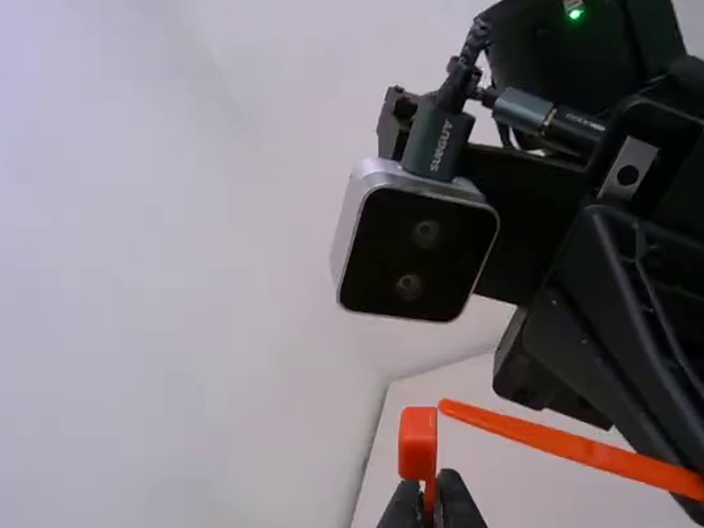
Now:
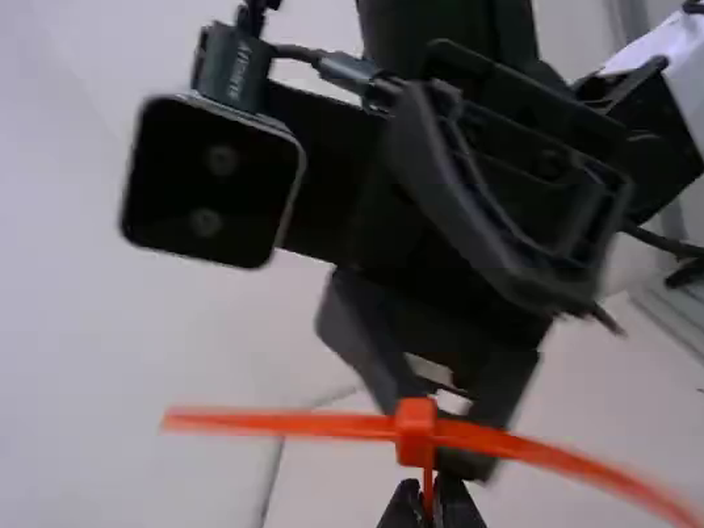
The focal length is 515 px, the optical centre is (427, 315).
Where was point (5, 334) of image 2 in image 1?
[162, 283]
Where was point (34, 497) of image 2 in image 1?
[184, 424]
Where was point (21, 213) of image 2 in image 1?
[173, 178]
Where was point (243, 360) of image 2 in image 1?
[349, 322]
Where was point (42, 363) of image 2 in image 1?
[189, 310]
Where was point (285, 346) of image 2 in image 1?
hidden
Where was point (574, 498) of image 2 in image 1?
hidden
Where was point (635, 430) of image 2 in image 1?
out of view
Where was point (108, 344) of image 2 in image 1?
[238, 298]
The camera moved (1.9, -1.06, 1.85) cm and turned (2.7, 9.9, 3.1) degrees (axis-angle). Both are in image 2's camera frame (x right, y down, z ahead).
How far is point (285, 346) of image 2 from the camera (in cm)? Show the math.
Same point in image 1: hidden, so can't triangulate
Estimated depth ≈ 96.0 cm
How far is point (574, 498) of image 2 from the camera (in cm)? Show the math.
Same point in image 1: hidden, so can't triangulate
Estimated depth ≈ 59.4 cm
